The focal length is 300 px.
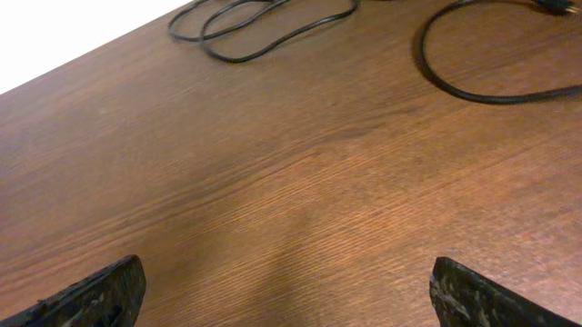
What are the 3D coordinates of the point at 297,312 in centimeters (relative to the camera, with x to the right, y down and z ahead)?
(0.7, 10.3, 20.1)

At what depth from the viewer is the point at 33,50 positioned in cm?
50.3

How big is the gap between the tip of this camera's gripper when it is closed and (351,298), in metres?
0.12

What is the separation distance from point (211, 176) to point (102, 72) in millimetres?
331

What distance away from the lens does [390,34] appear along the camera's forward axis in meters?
0.33

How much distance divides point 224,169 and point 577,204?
0.27 meters

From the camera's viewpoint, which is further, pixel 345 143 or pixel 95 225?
pixel 95 225

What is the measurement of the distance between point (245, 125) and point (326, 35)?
15.5 centimetres

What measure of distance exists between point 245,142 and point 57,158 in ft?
0.88

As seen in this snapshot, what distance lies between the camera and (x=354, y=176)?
0.25m

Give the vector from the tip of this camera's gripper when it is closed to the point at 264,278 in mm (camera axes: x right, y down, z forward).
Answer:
(-18, 52, 126)

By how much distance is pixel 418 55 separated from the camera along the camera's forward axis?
29.9 cm

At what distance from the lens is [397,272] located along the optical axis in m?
0.20

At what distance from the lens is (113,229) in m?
0.29

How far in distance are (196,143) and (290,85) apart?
12.1 cm

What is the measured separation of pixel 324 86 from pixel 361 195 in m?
0.13

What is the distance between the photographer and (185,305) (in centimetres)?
22.6

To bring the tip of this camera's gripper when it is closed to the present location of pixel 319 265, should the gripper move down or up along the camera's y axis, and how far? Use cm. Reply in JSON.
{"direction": "down", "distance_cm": 4.0}

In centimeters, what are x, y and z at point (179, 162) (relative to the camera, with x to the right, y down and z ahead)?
(-11.5, -0.1, 31.1)

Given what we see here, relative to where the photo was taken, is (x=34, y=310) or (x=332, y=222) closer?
(x=34, y=310)

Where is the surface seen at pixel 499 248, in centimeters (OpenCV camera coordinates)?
(13.7, 5.6, 18.9)

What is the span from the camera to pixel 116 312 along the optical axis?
0.08 m

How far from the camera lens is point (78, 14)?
1.592ft

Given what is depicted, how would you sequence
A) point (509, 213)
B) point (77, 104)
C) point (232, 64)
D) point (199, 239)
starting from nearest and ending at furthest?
point (509, 213) → point (199, 239) → point (232, 64) → point (77, 104)

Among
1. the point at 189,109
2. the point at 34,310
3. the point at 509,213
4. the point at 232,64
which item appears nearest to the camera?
the point at 34,310

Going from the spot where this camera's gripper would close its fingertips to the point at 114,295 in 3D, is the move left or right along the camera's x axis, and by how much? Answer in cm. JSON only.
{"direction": "left", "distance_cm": 4.7}

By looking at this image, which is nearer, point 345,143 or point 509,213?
point 509,213
